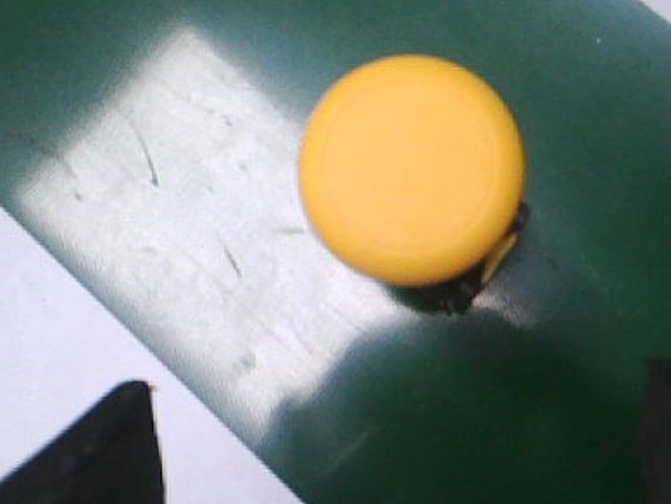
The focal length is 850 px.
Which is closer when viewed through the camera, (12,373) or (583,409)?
(583,409)

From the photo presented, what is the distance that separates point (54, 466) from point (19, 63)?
6.40 inches

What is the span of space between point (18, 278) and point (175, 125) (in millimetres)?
108

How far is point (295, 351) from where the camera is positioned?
21.1cm

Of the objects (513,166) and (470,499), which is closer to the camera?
(513,166)

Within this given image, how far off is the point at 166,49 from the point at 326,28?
0.04m

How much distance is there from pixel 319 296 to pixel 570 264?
62mm

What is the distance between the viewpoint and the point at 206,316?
0.705 feet

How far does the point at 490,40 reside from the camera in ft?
0.69

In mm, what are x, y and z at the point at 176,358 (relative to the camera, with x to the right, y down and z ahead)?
(-39, 26, 214)

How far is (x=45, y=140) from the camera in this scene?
0.23 m

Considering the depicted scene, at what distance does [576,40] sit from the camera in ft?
0.68

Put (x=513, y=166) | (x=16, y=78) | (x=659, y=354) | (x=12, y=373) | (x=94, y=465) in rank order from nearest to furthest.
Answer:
(x=94, y=465) < (x=513, y=166) < (x=659, y=354) < (x=16, y=78) < (x=12, y=373)

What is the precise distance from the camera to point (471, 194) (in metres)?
0.14

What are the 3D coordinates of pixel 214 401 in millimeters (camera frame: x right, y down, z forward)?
(-29, 36, 212)

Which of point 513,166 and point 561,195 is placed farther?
point 561,195

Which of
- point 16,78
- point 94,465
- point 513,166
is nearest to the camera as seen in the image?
point 94,465

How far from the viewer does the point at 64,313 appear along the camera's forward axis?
0.29m

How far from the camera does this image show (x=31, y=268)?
29.6 centimetres

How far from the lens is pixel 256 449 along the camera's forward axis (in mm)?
209

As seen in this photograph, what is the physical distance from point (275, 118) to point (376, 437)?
0.08 meters

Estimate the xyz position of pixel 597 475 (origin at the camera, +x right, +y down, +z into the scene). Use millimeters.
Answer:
(61, 52, 198)
